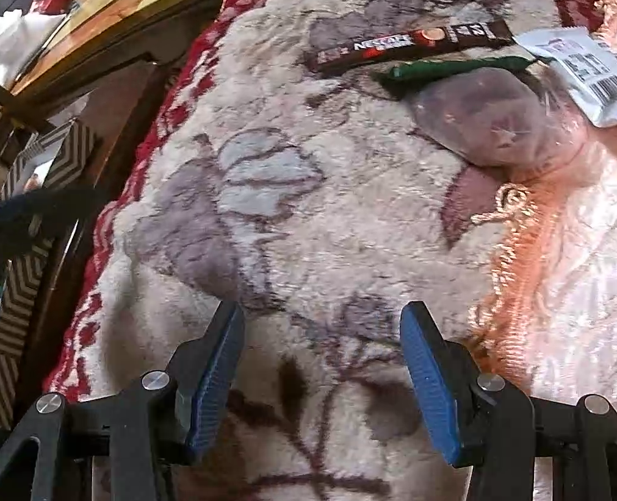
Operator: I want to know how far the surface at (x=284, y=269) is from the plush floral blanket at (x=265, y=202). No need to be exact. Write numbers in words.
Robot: fifty-five millimetres
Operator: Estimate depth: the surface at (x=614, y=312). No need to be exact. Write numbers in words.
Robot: eighty-six millimetres
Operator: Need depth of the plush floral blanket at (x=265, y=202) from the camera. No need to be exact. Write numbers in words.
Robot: two hundred eleven millimetres
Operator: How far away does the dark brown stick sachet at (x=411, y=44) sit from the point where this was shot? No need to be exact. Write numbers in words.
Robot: two hundred twelve millimetres
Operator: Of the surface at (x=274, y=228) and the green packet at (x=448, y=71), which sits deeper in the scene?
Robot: the surface at (x=274, y=228)
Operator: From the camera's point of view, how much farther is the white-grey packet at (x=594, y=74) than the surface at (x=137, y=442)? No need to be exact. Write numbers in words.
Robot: seventy-two millimetres
